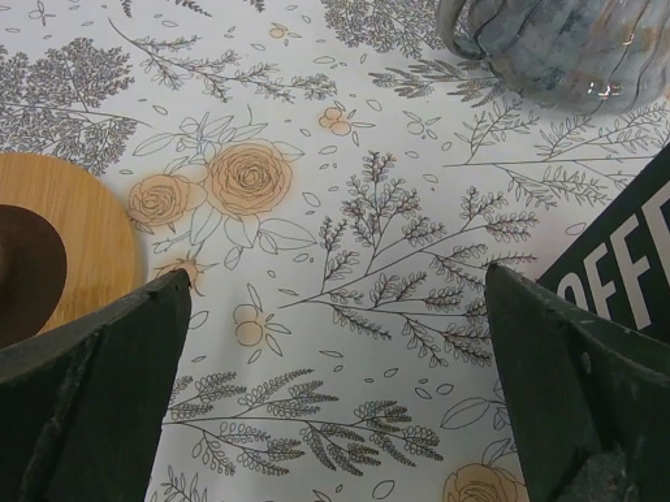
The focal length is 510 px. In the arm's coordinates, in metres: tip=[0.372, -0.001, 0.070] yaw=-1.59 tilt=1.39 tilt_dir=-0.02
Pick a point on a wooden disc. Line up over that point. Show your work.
Wooden disc: pixel (51, 210)
Going straight down, the gripper lands at: (335, 343)
Gap right in the image: about -0.117 m
Gap up in the image: about 0.049 m
Image right, in the arm's axes = (cos(yaw), sin(yaw)) = (cos(-1.59), sin(-1.59)) = (-0.019, -1.000)
Image up, in the arm's axes = (-sin(yaw), cos(yaw)) = (1.000, -0.019)
Move = gap right * image right + gap up * image up = -0.117 * (-0.019, -1.000) + 0.049 * (1.000, -0.019) = (0.051, 0.116) m
Goal = tip + move = (0.372, -0.001) + (0.051, 0.116) = (0.423, 0.115) m
Length of the move = sqrt(0.051^2 + 0.116^2) = 0.127 m
Lined up before the move (within 0.02 m)? 0.127 >= 0.02, so no
